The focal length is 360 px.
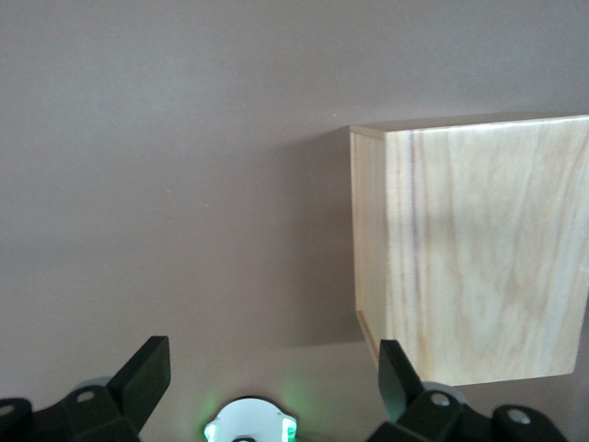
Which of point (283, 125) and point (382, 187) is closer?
point (382, 187)

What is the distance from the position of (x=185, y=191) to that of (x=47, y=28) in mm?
302

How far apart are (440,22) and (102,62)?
516mm

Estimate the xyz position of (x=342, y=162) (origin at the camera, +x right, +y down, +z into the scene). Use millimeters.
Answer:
(76, -104, 595)

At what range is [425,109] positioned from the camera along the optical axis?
0.576 metres

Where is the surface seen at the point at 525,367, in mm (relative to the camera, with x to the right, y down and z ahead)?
(308, 192, 476)

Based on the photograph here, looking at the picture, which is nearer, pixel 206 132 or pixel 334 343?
pixel 206 132

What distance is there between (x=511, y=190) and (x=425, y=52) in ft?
0.909

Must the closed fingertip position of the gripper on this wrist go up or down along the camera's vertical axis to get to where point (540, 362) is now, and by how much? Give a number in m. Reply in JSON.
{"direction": "down", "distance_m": 0.122}

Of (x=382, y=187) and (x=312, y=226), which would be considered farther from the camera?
(x=312, y=226)

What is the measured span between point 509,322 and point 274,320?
0.390m

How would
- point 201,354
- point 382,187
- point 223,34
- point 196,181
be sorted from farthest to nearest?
point 201,354 > point 196,181 > point 223,34 > point 382,187

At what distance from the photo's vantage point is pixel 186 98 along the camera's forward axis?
55.4 cm

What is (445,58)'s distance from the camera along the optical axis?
555 millimetres

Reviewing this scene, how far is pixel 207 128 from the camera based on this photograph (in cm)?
56.9

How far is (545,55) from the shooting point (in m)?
0.561

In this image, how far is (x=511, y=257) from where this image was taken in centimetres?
42.5

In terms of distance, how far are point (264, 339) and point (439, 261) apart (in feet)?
1.293

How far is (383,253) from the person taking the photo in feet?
1.416

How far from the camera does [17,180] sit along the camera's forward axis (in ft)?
1.902

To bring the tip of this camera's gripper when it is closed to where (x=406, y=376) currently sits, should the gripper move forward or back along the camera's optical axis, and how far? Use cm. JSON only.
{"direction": "back", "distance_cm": 4.2}

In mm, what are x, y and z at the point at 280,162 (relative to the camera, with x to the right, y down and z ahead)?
(-28, -103, 590)

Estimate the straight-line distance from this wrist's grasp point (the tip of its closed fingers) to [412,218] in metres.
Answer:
0.288

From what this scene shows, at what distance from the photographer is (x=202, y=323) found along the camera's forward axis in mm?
671

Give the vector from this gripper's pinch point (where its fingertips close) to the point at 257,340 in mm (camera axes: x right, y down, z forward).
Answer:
(-67, 160, 522)

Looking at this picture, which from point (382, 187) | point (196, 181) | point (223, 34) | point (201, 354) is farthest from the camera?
point (201, 354)

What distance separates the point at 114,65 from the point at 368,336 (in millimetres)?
584
